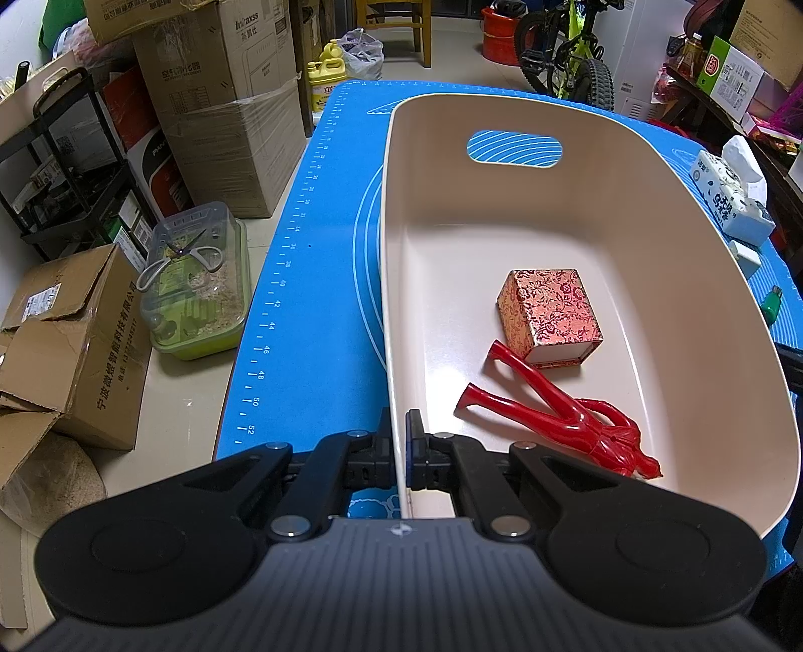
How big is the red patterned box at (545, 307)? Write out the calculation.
True span ~ 6.9 cm
Endpoints: (535, 269), (561, 367)
Span in the image = sqrt((561 - 535)**2 + (367 - 269)**2) = 101 px
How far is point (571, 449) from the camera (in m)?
0.20
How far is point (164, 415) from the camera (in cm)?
68.0
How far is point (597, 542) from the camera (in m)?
0.05
